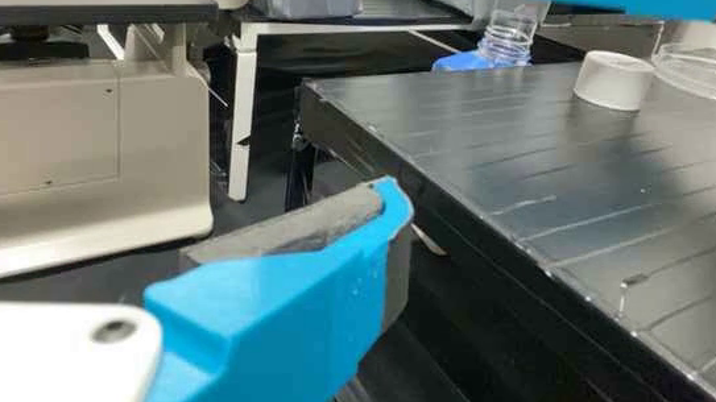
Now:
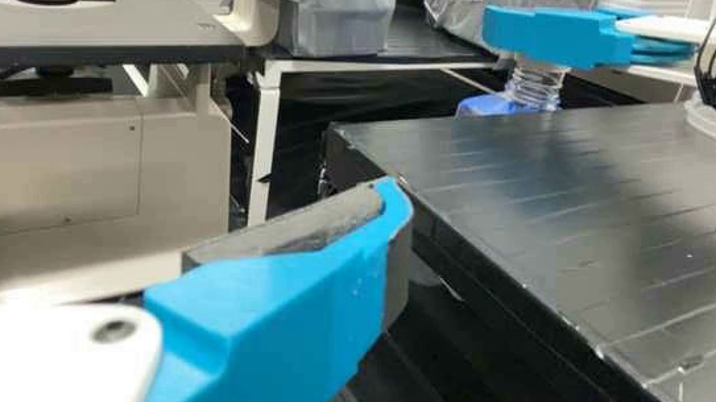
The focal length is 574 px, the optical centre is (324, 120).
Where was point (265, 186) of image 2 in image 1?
[245, 149]
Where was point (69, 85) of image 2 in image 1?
[44, 50]
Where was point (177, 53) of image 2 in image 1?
[151, 12]
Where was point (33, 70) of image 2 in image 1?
[8, 35]
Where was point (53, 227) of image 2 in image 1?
[35, 189]
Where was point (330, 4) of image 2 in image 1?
out of view
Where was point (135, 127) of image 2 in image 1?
[112, 89]
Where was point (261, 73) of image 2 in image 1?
[237, 35]
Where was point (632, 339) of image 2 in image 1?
[579, 260]
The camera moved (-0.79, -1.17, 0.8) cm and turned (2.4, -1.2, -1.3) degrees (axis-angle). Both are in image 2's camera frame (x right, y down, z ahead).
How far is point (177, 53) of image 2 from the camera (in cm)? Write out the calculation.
In image 1: (151, 12)
Lens distortion: small
Corrected for the turn = (151, 12) rotated by (-2.4, 1.2, 1.3) degrees = (167, 34)
Parallax in y = 34 − 53 = -19 px
Pixels from centre = 34 − 120 = -86 px
Depth = (focal length × move down − pixels from centre × move ahead) ÷ parallax = (574 × (-1.17) − (-86) × 0.8) ÷ (-19) = (-671.58 − (-68.8)) ÷ (-19) = -602.78 ÷ (-19) = 31.7 cm
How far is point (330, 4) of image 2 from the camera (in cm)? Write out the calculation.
In image 1: out of view, so can't triangulate
Depth by eye ≈ 41.5 cm
